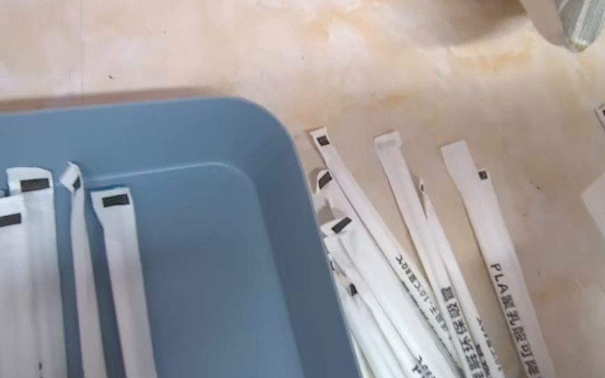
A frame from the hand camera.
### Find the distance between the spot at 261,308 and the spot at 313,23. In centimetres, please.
15.4cm.

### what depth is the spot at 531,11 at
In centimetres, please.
24.6cm.

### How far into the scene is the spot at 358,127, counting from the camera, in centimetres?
25.2cm.

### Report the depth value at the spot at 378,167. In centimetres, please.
24.7cm.

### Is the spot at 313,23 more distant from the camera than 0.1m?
Yep.

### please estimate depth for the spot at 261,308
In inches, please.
7.8in.

